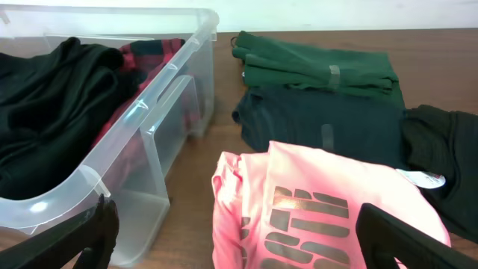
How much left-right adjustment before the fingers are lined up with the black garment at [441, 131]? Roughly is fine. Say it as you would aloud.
Right by nine inches.
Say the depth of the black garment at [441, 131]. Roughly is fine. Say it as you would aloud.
Ten inches.
